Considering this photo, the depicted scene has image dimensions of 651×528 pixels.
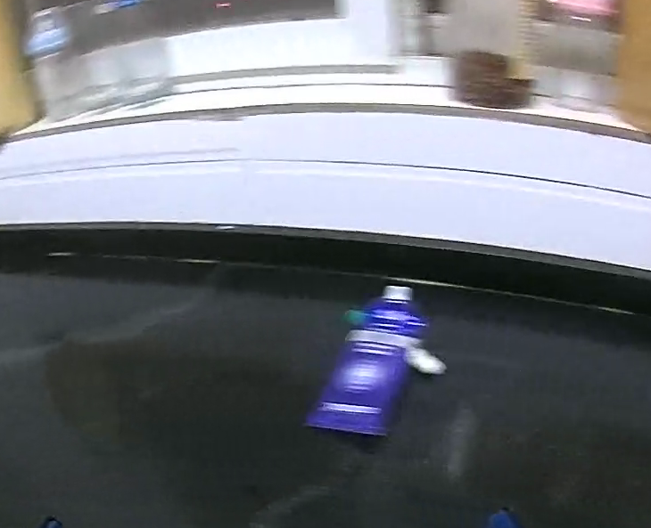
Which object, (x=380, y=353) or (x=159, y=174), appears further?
(x=159, y=174)

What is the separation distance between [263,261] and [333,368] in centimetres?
19.1

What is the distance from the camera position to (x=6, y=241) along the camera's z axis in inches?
27.60

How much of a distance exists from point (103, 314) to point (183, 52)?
319mm

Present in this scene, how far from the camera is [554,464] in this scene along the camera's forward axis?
0.331m

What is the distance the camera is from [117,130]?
1.901 ft

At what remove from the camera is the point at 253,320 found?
1.640 ft

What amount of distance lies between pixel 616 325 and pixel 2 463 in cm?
54.8

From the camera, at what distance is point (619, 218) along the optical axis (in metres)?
0.458

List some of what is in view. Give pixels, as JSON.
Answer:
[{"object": "window sill", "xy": [367, 99]}]

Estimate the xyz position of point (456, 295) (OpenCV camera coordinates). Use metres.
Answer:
(0.125, 0.027, 0.516)

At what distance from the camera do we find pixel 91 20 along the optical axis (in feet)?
1.918

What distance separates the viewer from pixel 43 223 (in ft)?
2.229

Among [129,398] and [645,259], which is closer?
[129,398]

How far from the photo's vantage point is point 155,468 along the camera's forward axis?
1.144ft

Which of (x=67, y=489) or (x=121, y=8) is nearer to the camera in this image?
(x=67, y=489)

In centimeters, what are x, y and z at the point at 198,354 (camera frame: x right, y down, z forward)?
(-11.0, 7.8, 46.2)

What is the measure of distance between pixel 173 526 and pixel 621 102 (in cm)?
49.9
